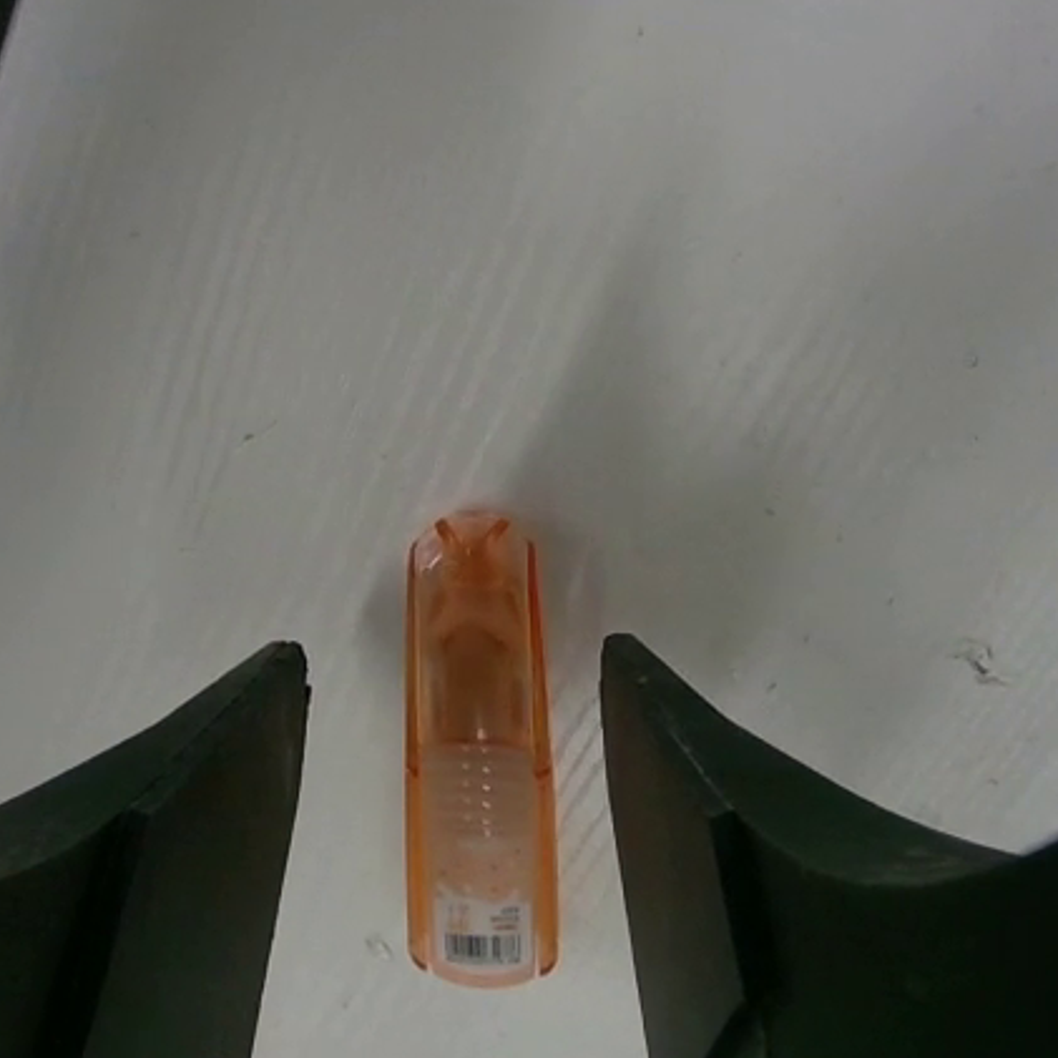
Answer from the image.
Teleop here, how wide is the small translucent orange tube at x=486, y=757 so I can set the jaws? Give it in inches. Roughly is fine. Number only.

1

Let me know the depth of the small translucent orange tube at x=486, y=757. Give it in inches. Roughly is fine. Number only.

6

